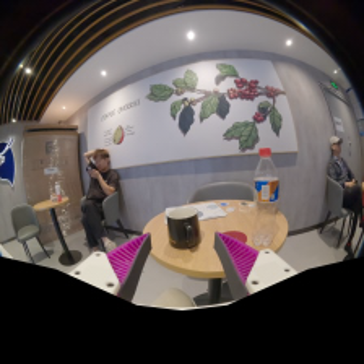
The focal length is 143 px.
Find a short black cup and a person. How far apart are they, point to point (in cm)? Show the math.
Short black cup: at (182, 228), depth ≈ 36.0 cm
Person: at (100, 192), depth ≈ 176.6 cm
Difference across the image ≈ 116.1 cm
Depth difference = 176.6 - 36.0 = 140.6 cm
Straight-line distance = √(difference across the image² + depth difference²) = √(116.1² + 140.6²) = 182.3 cm
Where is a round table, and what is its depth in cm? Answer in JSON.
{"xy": [195, 260], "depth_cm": 31.3}
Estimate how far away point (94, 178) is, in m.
1.788
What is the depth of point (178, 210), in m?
0.419
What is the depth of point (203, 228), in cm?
48.8
